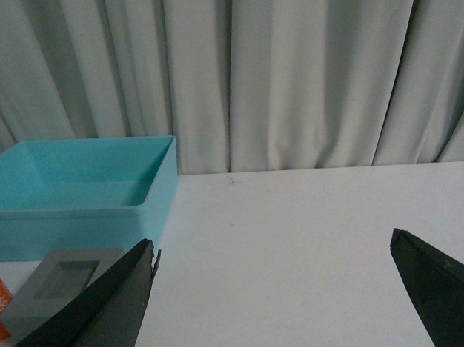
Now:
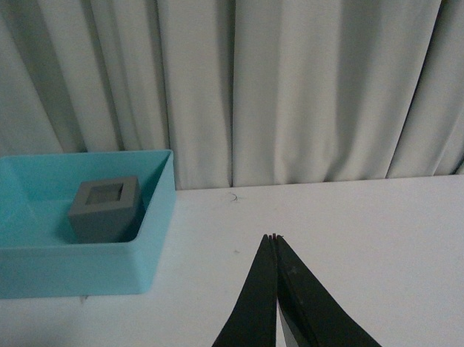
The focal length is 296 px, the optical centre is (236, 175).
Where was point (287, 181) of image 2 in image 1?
[280, 167]
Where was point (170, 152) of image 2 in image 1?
[173, 137]
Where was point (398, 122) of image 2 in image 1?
[380, 112]
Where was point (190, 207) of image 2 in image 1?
[190, 189]
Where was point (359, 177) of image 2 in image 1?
[347, 164]
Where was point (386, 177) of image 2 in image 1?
[372, 164]
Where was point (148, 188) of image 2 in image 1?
[153, 172]
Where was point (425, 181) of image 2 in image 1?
[407, 169]
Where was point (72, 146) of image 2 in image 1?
[84, 134]
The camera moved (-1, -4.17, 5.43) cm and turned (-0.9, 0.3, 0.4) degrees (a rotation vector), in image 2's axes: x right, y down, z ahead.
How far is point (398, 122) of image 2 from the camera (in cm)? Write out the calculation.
In image 1: (380, 112)
Lens distortion: small
With the camera's turn undone = (380, 112) rotated by (0.9, -0.3, -0.4) degrees = (378, 106)
Parallax in x = 378 − 398 = -20 px
Pixels from centre = 378 − 236 = 142 px
Depth = (focal length × move right − pixels from centre × move ahead) ÷ parallax = (296 × (-1) − 142 × 5.43) ÷ (-20) = (-296 − 771.06) ÷ (-20) = -1067.06 ÷ (-20) = 53.4 cm
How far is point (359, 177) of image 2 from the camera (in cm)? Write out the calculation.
In image 1: (347, 164)
Lens distortion: small
With the camera's turn undone = (347, 164) rotated by (0.9, -0.3, -0.4) degrees = (345, 159)
Parallax in y = 159 − 177 = -18 px
Pixels from centre = 159 − 175 = -16 px
Depth = (focal length × move down − pixels from centre × move ahead) ÷ parallax = (296 × (-4.17) − (-16) × 5.43) ÷ (-18) = (-1234.32 − (-86.88)) ÷ (-18) = -1147.44 ÷ (-18) = 63.7 cm
